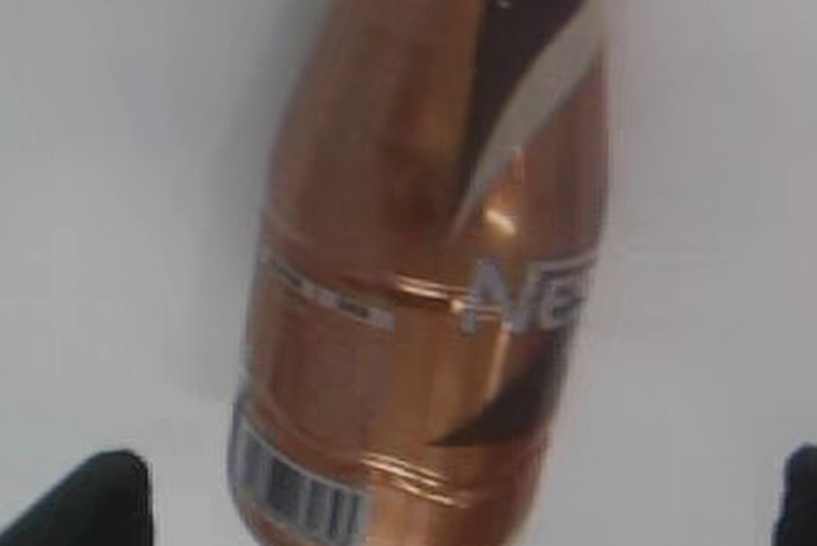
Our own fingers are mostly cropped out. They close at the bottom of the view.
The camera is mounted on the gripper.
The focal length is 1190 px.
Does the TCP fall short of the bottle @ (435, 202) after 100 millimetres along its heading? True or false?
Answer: False
